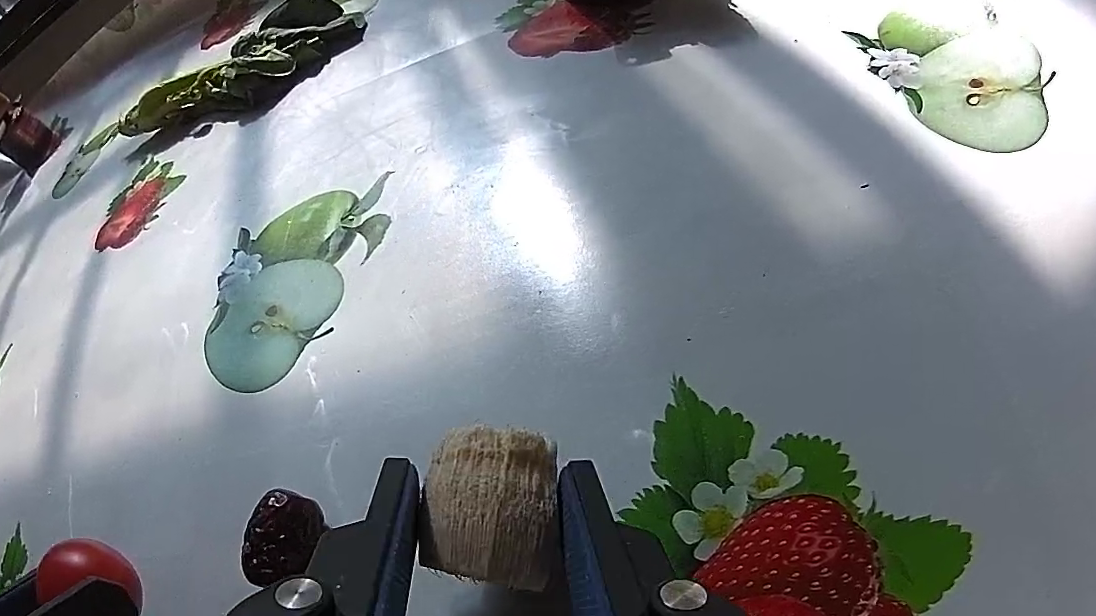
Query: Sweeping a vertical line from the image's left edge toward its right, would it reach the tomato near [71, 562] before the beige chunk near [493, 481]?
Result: yes
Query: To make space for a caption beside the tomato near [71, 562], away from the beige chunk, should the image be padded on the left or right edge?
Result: left
